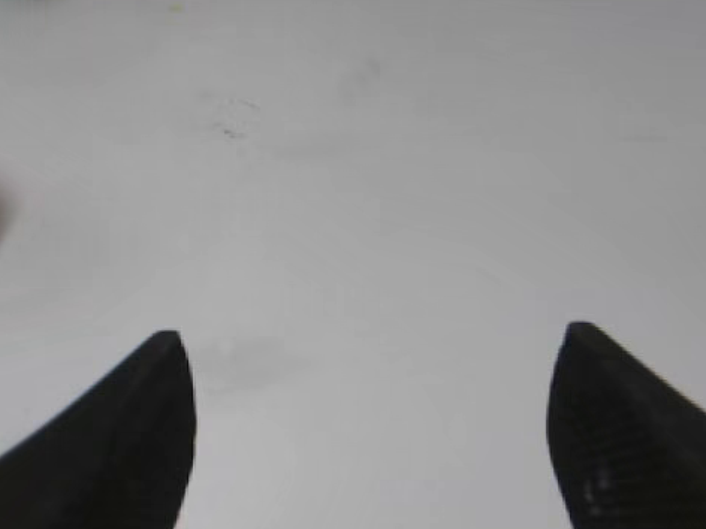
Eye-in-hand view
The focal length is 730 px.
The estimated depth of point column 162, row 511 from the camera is 4.2 inches.
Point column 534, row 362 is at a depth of 14.1 inches.
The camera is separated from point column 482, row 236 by 16.0 inches.
